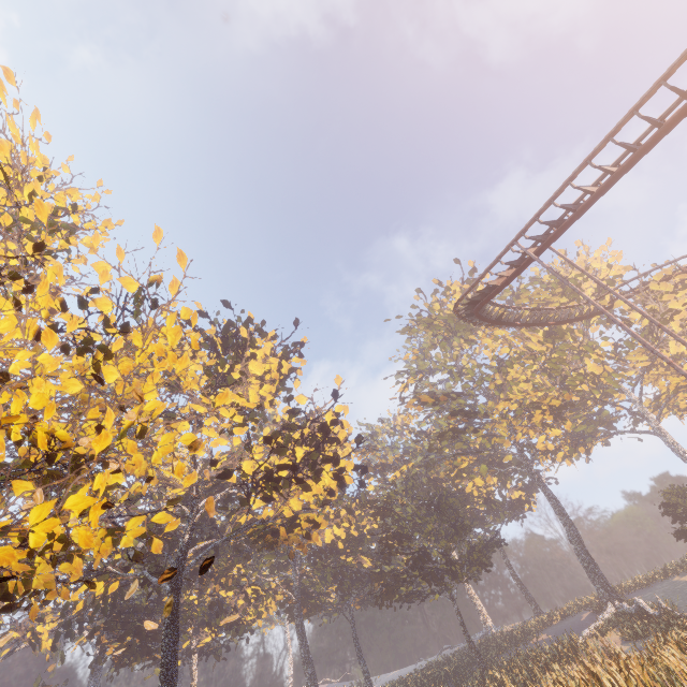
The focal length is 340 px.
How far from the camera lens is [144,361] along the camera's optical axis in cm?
918

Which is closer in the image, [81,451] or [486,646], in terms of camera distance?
[81,451]

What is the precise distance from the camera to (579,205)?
15242 millimetres

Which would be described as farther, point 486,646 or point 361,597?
point 361,597

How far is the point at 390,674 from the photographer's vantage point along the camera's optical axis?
56781 mm

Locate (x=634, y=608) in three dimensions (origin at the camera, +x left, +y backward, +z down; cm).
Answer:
(-2271, -2677, 2062)

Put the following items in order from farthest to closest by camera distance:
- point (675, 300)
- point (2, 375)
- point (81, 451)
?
point (675, 300), point (81, 451), point (2, 375)

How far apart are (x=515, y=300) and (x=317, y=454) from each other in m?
31.2

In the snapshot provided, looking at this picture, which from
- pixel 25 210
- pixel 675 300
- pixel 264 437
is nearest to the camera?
pixel 25 210

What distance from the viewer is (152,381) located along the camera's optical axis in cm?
942

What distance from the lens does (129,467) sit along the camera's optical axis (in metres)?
9.56

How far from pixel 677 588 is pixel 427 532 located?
21.8m

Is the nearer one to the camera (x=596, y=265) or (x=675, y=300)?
(x=675, y=300)

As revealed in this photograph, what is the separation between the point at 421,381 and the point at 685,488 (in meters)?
27.8

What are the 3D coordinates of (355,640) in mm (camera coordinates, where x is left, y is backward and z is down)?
(-1504, -41844, 36156)

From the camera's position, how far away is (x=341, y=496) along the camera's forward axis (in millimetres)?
42094

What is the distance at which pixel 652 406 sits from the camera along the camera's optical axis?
3816 centimetres

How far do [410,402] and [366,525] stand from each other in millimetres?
23081

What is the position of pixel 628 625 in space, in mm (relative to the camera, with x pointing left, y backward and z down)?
(-20081, -24203, 19854)

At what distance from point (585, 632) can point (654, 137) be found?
123 feet

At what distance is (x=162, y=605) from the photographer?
33281 mm

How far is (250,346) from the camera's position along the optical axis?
2805 cm

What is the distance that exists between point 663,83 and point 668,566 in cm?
4639
